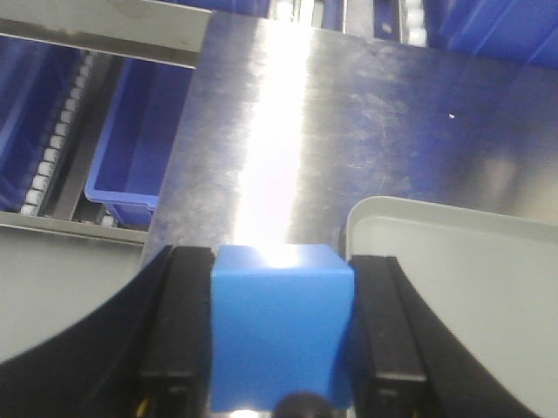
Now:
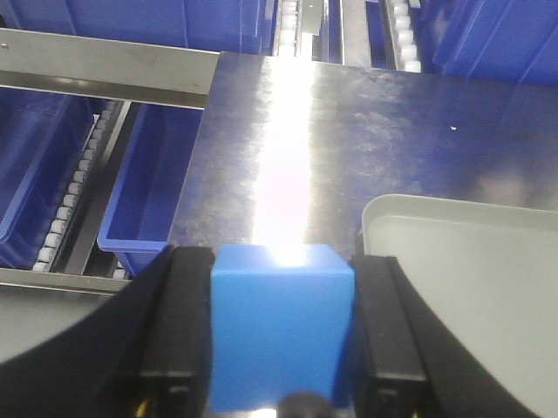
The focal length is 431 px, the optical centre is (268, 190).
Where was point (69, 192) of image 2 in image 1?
[56, 133]
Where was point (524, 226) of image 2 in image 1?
[508, 233]
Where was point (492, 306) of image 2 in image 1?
[465, 317]
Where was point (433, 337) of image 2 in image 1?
on the gripper
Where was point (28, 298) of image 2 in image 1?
[17, 235]
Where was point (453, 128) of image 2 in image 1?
[452, 116]
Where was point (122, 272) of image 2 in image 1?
[111, 219]
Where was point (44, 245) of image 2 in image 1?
[32, 187]
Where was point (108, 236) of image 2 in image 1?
[96, 186]
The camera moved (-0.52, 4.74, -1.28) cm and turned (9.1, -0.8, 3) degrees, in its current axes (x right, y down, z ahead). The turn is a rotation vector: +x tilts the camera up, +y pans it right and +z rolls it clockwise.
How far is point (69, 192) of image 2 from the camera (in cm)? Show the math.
Match in image 1: (56, 133)
Lens distortion: small
Corrected for the turn = (56, 133) rotated by (-9.1, 0.8, -3) degrees = (64, 213)
Shift in y = 213 - 192 = 21 px
Pixels from centre = 213 - 190 = 23 px
Depth = (focal length * move down - pixels from centre * move ahead) / shift = (431 * 4.74 - 23 * (-1.28)) / 21 = (2042.94 - (-29.44)) / 21 = 2072.38 / 21 = 98.7 cm
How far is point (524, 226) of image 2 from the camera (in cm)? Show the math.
Match in image 1: (508, 233)
Lens distortion: small
Corrected for the turn = (508, 233) rotated by (-9.1, 0.8, -3) degrees = (526, 291)
Shift in y = 291 - 226 = 65 px
Pixels from centre = 291 - 190 = 101 px
Depth = (focal length * move down - pixels from centre * move ahead) / shift = (431 * 4.74 - 101 * (-1.28)) / 65 = (2042.94 - (-129.28)) / 65 = 2172.22 / 65 = 33.4 cm
